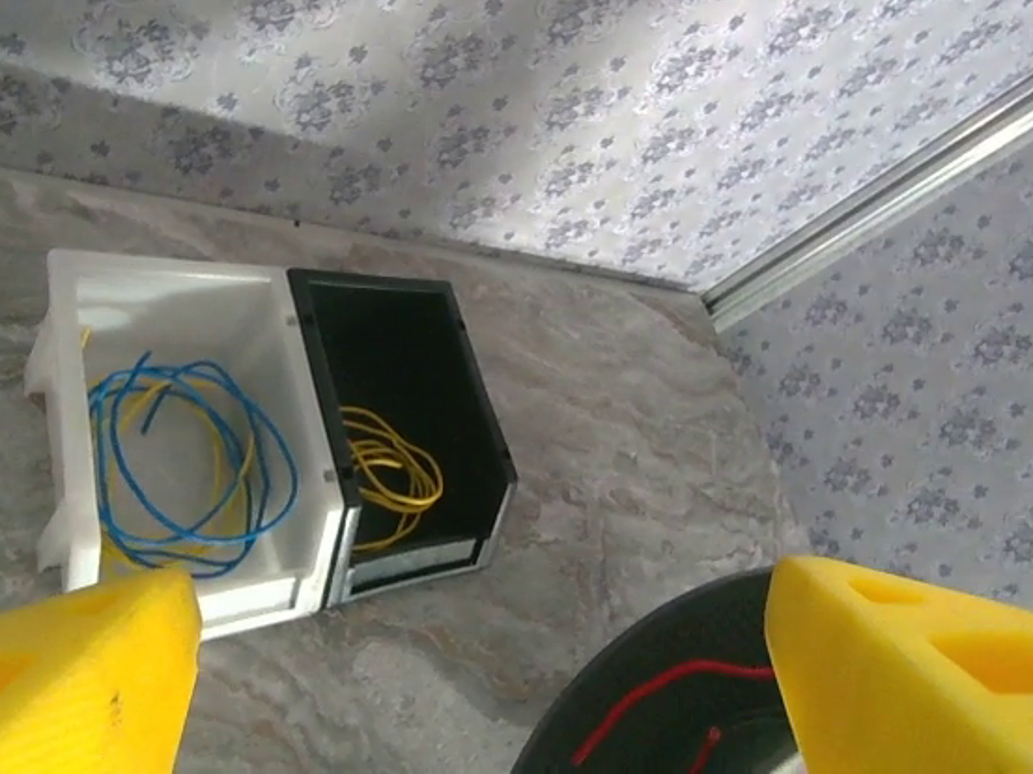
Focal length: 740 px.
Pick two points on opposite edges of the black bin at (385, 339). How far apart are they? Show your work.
Actual size ≈ 18.1 cm
Opposite edges: (390, 277), (425, 578)
Size in pixels = √((425 − 390)² + (578 − 277)²) = 303 px
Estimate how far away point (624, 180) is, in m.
0.65
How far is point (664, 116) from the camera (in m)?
0.59
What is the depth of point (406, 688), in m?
0.42
